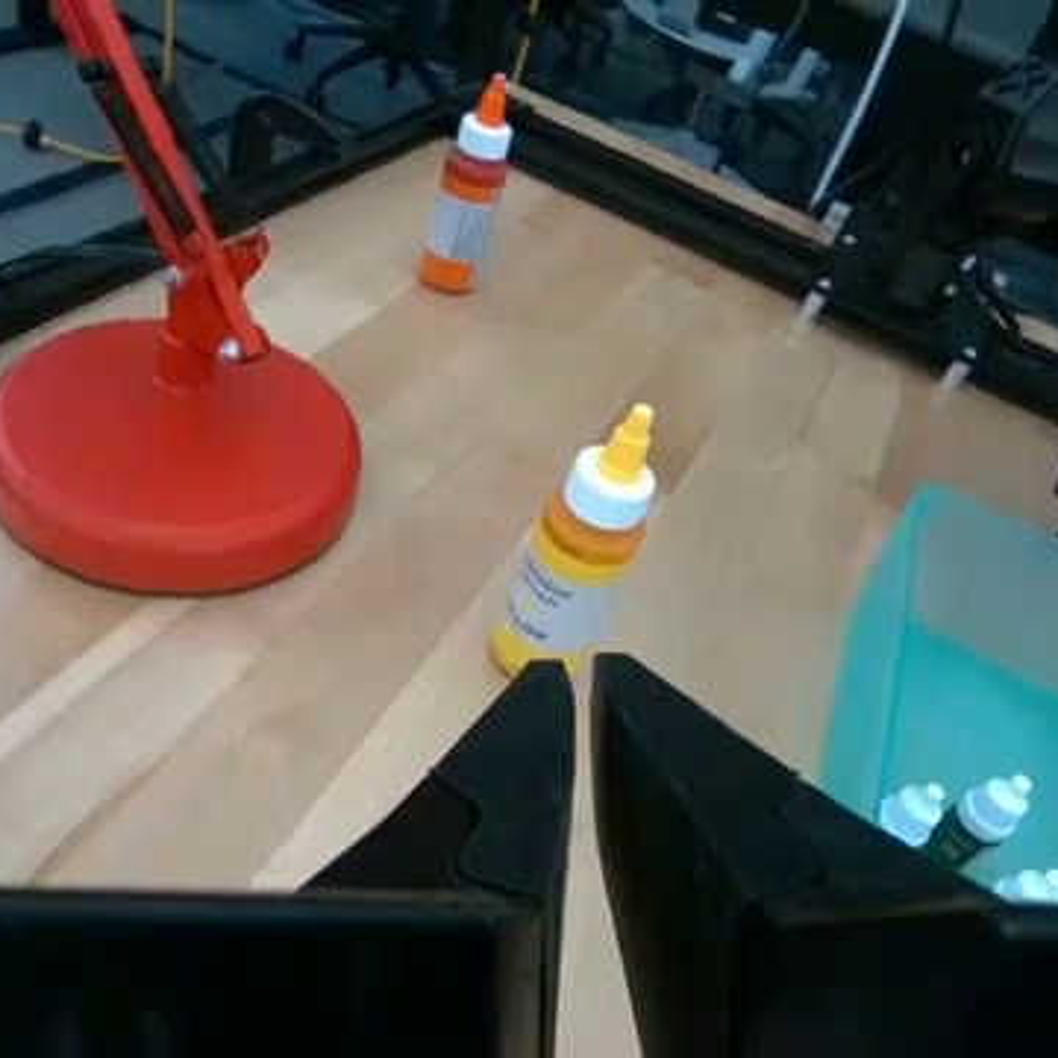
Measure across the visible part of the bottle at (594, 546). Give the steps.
True size ≈ 3.3 cm
Edge pixels: (539, 523), (628, 560)
Size in pixels = √((628 − 539)² + (560 − 523)²) = 96 px
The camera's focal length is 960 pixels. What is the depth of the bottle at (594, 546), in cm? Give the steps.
Distance = focal length × true size ÷ size in pixels = 960 × 3.3 ÷ 96 = 33.0 cm
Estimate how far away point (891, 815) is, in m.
0.317
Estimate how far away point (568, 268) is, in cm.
62.6
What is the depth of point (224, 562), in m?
0.344
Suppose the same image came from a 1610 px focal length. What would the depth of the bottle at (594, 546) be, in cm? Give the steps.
Distance = focal length × true size ÷ size in pixels = 1610 × 3.3 ÷ 96 = 55.3 cm
